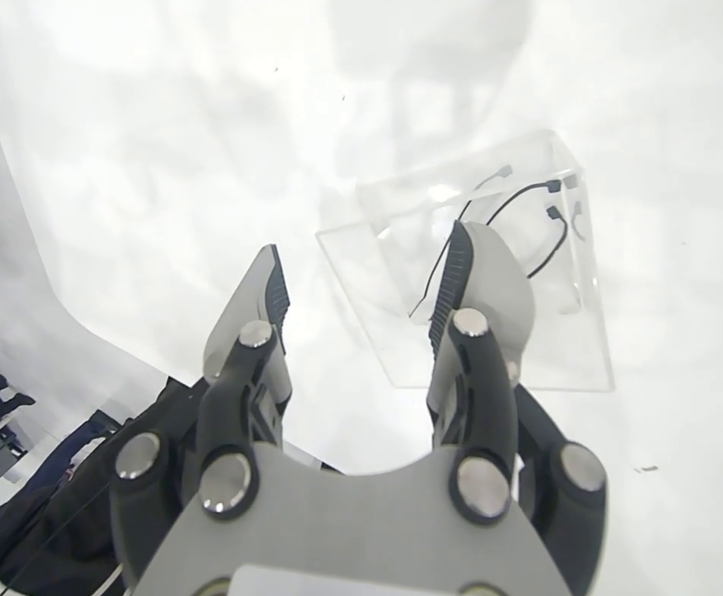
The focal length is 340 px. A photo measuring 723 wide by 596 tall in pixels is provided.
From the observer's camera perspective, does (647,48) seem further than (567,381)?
No

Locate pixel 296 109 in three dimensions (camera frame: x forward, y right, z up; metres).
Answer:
(0.140, -0.030, 0.086)

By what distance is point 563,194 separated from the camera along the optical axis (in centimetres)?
13.1

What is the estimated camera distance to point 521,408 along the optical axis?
0.082 metres

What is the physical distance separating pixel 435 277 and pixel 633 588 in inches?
12.34

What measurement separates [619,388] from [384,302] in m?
0.127

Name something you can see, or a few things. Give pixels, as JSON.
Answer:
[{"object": "clear box", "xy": [532, 355]}]

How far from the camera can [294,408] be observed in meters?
0.309

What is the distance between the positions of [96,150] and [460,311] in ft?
0.774

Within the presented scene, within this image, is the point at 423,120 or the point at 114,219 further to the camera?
the point at 114,219

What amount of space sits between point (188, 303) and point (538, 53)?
0.874ft

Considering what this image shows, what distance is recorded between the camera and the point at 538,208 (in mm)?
137

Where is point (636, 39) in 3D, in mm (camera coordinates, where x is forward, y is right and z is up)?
(95, 86, 81)

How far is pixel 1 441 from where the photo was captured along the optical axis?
318.4 cm

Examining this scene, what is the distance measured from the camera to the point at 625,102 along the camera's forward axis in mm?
106

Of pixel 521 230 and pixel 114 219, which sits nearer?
pixel 521 230

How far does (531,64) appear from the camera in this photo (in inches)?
4.17

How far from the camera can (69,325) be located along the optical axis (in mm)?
1871
